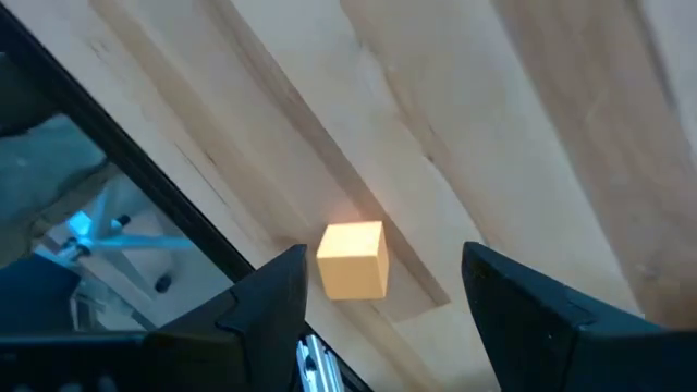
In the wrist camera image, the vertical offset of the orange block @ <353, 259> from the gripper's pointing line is 3.6 centimeters down.
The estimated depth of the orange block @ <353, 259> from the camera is 17.7 centimeters.
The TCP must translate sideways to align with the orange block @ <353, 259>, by 1.1 centimeters to the left.
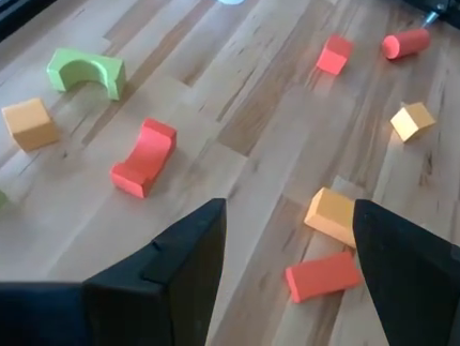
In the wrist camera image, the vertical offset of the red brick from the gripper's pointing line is 14.0 centimeters down.
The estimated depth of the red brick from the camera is 29.4 centimeters.
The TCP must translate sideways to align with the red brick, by 4.1 centimeters to the right.
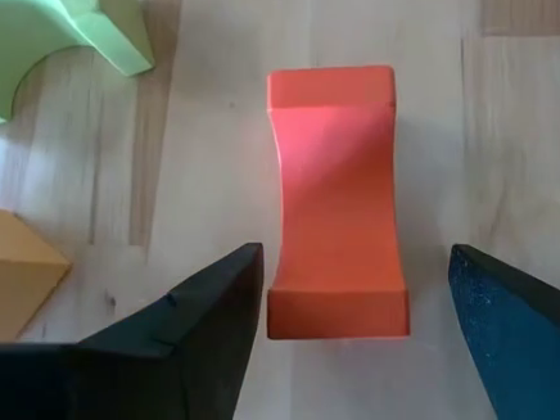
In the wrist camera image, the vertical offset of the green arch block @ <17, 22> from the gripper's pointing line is 6.1 centimeters up.
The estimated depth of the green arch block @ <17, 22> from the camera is 11.9 centimeters.
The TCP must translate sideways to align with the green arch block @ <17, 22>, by 10.0 centimeters to the left.
